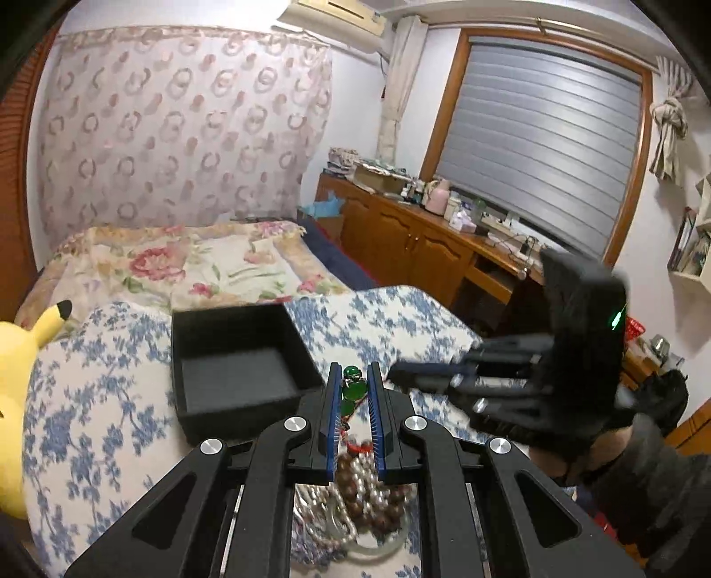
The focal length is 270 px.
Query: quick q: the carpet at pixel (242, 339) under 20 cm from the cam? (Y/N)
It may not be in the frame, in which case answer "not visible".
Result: not visible
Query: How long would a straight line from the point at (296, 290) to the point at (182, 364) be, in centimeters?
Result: around 71.9 cm
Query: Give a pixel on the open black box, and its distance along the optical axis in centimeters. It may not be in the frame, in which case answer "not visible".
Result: (236, 360), 28.6 cm
